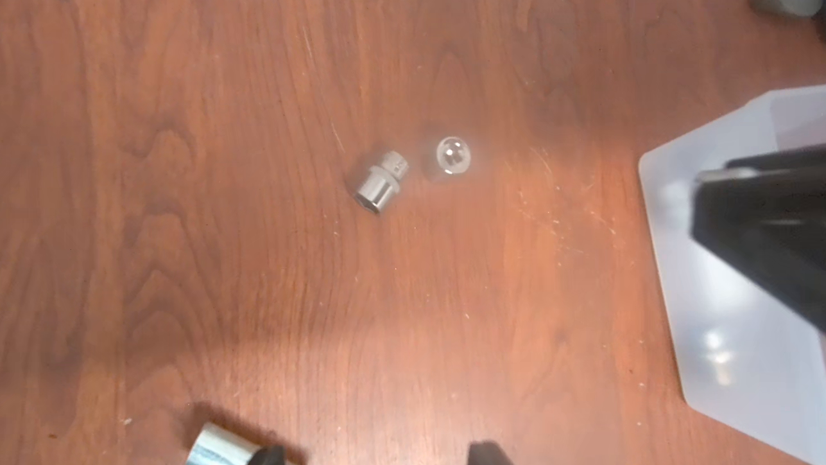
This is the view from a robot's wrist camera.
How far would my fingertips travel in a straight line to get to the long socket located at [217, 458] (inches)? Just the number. 3.9
